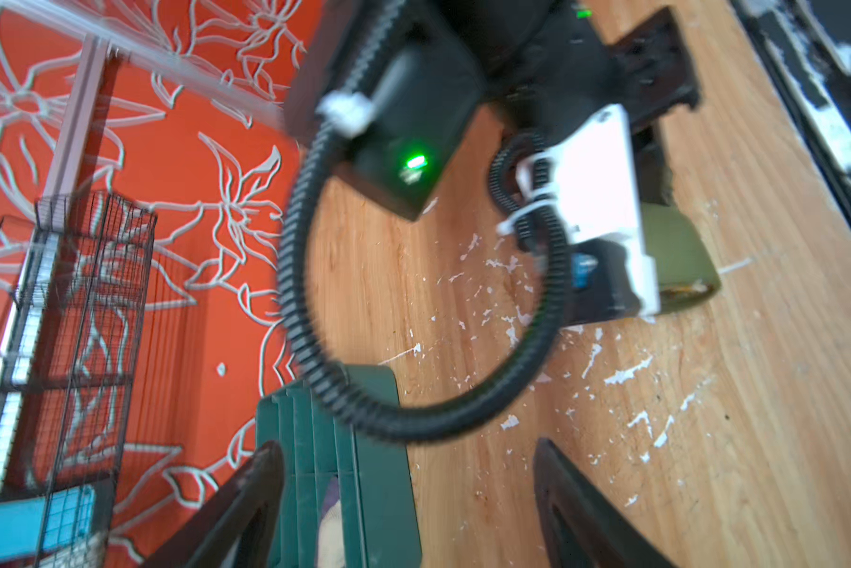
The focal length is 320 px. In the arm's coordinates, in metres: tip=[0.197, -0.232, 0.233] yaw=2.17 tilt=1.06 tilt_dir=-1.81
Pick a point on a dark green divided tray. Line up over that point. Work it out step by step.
Dark green divided tray: at (326, 450)
Spot straight below the gripper: (632, 398)
Gap right in the picture ~ -0.351 m
Gap up in the picture ~ -0.086 m
Picture right, in the arm's axes = (cos(yaw), sin(yaw)) = (cos(2.17), sin(2.17)) = (-0.564, 0.826)
Picture up, in the arm's axes = (-sin(yaw), cos(yaw)) = (-0.826, -0.564)
Move = gap right * picture right + gap up * picture up = -0.351 * (-0.564, 0.826) + (-0.086) * (-0.826, -0.564) = (0.269, -0.241) m
New position = tip + move = (0.197, -0.232) + (0.269, -0.241) = (0.466, -0.473) m
Distance to move = sqrt(0.269**2 + (-0.241)**2) = 0.361 m
Already lined up (within 0.02 m)? 0.361 >= 0.02, so no
